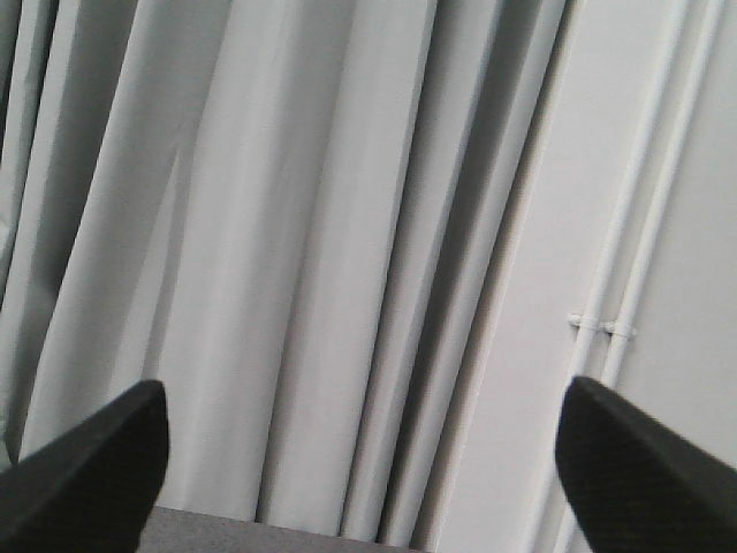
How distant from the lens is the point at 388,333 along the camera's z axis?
2.394 ft

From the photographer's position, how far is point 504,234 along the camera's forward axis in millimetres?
745

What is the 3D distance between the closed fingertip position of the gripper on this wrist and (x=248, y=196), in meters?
0.603

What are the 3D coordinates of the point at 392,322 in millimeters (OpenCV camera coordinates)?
(25, 75, 729)

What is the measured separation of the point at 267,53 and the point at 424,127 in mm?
211

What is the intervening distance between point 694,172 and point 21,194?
0.833 meters

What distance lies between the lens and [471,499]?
754mm

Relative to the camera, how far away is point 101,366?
27.83 inches

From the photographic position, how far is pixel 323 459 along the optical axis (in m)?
0.729

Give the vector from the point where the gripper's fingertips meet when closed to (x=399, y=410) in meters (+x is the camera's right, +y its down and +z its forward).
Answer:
(0.034, 0.161, 0.624)

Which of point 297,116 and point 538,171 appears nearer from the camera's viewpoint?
point 297,116

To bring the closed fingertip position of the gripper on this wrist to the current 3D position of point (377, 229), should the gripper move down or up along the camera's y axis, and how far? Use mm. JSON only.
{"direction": "up", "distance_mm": 75}

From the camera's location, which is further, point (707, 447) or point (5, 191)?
point (707, 447)

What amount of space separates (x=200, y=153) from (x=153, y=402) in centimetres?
66.8

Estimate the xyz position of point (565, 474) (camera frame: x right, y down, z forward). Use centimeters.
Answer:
(3.8, 4.2, 11.3)

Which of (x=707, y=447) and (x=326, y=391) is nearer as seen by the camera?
(x=326, y=391)

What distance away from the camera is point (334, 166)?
0.725 m

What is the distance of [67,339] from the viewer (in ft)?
2.193

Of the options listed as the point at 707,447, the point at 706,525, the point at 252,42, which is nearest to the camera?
the point at 706,525

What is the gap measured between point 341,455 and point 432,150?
40.7cm

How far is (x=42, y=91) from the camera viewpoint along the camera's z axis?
64.6 centimetres

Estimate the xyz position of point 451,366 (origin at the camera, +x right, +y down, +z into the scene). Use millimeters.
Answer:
(104, 136, 744)

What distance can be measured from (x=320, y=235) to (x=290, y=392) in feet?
0.687

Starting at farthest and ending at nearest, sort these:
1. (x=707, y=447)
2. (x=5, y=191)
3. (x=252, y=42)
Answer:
(x=707, y=447)
(x=252, y=42)
(x=5, y=191)

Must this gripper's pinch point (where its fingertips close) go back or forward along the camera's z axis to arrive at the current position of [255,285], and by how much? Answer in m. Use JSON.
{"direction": "forward", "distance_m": 0.577}

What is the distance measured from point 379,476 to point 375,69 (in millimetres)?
522

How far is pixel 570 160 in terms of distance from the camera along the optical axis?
28.97 inches
